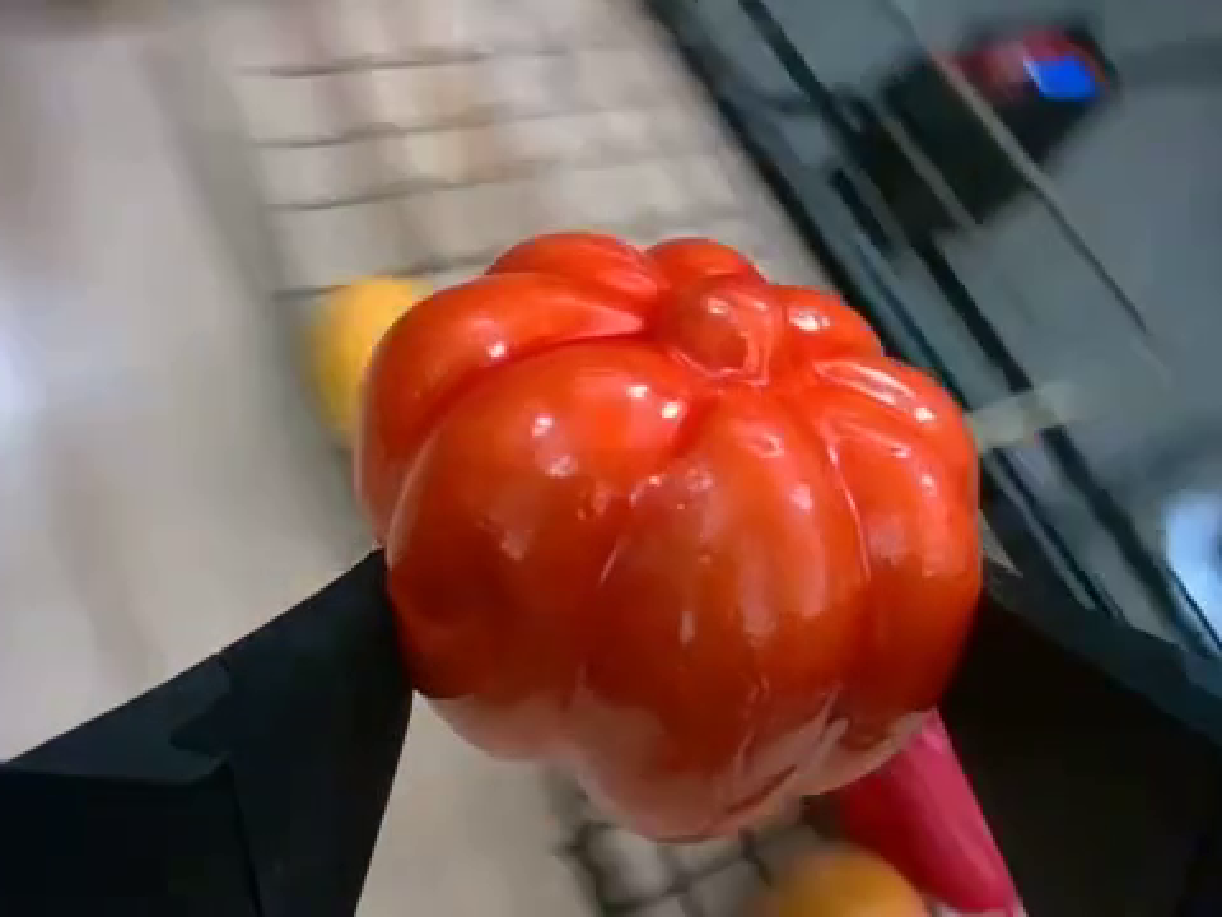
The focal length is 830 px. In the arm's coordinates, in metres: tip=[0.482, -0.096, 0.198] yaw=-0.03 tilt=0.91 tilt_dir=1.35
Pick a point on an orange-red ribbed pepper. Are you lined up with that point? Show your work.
Orange-red ribbed pepper: at (673, 520)
Where the gripper would land if lowered straight down: (693, 594)
Offset right in the picture ~ -0.013 m
Offset up in the picture ~ -0.004 m
Picture right, in the arm's axes = (cos(yaw), sin(yaw)) = (cos(-0.03), sin(-0.03)) = (1.000, -0.030)
Picture up, in the arm's axes = (-sin(yaw), cos(yaw)) = (0.030, 1.000)
Move = offset right * picture right + offset up * picture up = -0.013 * (1.000, -0.030) + (-0.004) * (0.030, 1.000) = (-0.013, -0.004) m
Target = tip + move = (0.482, -0.096) + (-0.013, -0.004) = (0.469, -0.100) m
Length of the move = sqrt((-0.013)**2 + (-0.004)**2) = 0.014 m
Lined up (within 0.02 m)? 0.014 < 0.02, so yes
